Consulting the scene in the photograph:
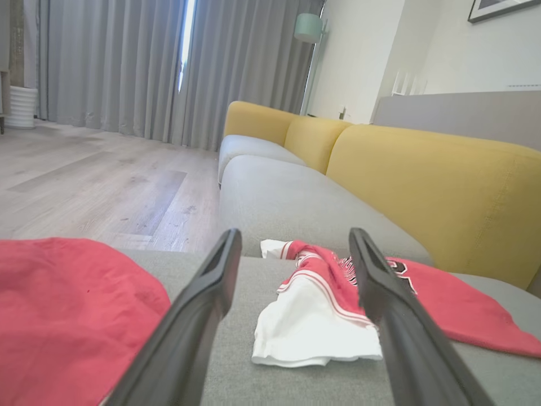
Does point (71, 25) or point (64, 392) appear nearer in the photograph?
point (64, 392)

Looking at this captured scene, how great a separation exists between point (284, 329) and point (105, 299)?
16.5 centimetres

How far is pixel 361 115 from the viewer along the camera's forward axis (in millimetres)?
1989

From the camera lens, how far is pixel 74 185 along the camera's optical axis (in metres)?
1.57

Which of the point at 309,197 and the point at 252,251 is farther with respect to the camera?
the point at 309,197

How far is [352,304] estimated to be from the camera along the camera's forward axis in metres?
0.32

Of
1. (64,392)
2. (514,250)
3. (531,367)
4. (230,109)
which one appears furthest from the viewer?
(230,109)

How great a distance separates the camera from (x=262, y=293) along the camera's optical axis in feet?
1.10

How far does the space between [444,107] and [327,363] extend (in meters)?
1.40

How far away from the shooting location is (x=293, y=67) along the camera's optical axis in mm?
3455

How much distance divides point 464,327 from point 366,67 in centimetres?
212.5

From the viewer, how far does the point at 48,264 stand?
0.833ft

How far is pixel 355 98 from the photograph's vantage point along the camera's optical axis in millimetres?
2120

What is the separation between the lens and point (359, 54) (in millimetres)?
2186

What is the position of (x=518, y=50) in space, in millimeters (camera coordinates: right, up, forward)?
(1157, 719, 1177)

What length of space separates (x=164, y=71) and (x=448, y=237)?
3.43m

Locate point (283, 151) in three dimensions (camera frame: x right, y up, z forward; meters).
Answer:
(0.100, 0.390, 2.110)

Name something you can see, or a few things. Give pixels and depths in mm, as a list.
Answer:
- mint lamp (307, 26): 2846 mm
